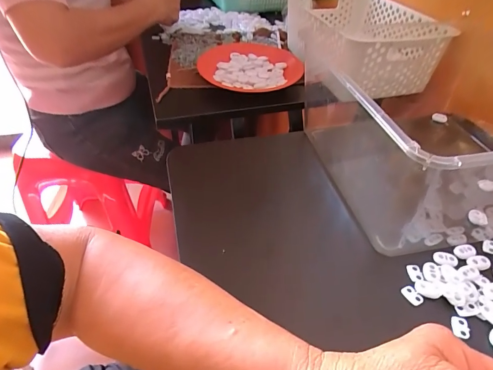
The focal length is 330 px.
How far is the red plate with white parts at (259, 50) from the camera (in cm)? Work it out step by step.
Edge pixels: (196, 67), (304, 67)
True span ≈ 20.4 cm
Span in pixels = 304 − 196 = 108 px
Distance from the camera = focal length × true span / span in pixels = 330 × 20.4 / 108 = 62.3 cm
